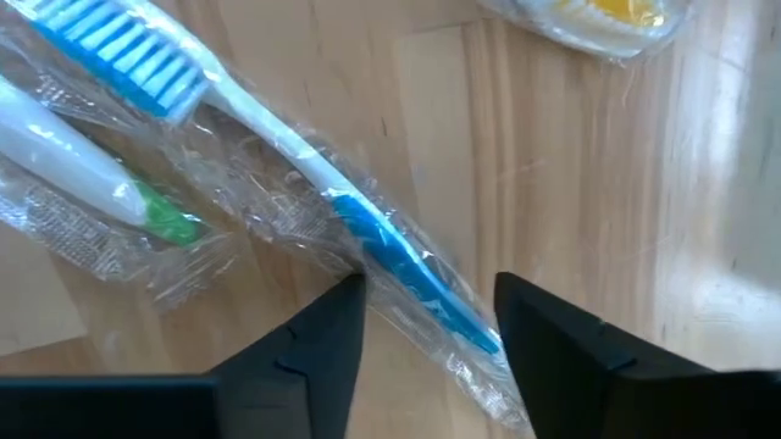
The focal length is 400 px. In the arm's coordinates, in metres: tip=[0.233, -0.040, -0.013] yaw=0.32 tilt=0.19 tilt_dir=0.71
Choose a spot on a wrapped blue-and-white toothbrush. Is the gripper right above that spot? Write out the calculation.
Wrapped blue-and-white toothbrush: pixel (365, 226)
Where the gripper would land: (436, 286)
Offset right in the picture ≈ -0.019 m
Offset up in the picture ≈ 0.021 m
Picture right, in the arm's axes = (cos(yaw), sin(yaw)) = (cos(0.32), sin(0.32)) = (0.949, 0.315)
Picture up, in the arm's axes = (-sin(yaw), cos(yaw)) = (-0.315, 0.949)
Move = offset right · picture right + offset up · picture up = -0.019 · (0.949, 0.315) + 0.021 · (-0.315, 0.949) = (-0.025, 0.014) m
Target = tip + move = (0.233, -0.040) + (-0.025, 0.014) = (0.208, -0.026) m
Distance to move = √((-0.025)² + 0.014²) = 0.029 m
Lined up (within 0.02 m)? 0.029 ≥ 0.02, so no
